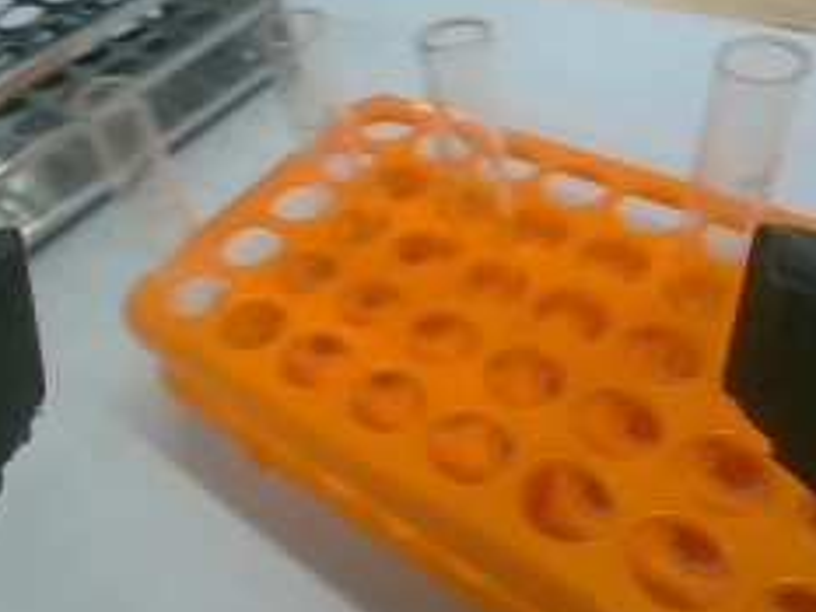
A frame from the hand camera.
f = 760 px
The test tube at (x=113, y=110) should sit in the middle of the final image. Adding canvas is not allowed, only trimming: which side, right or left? right
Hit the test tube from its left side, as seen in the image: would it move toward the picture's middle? yes
